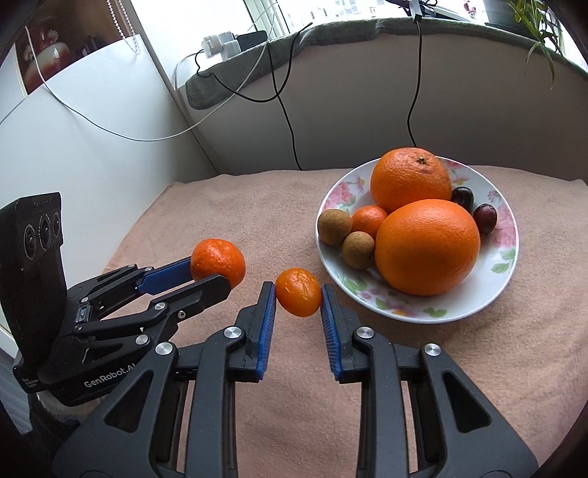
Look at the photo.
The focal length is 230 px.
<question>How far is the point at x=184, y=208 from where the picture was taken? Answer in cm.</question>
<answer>roughly 35.4 centimetres</answer>
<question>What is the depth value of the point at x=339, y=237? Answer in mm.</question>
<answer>roughly 160 millimetres</answer>
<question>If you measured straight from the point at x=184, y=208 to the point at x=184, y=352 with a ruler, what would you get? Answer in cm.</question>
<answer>roughly 33.3 centimetres</answer>
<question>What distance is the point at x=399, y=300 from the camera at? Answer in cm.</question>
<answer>roughly 13.2 centimetres</answer>
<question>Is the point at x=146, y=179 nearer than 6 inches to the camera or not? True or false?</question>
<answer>false</answer>
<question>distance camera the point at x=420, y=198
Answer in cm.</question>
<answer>roughly 15.2 centimetres</answer>
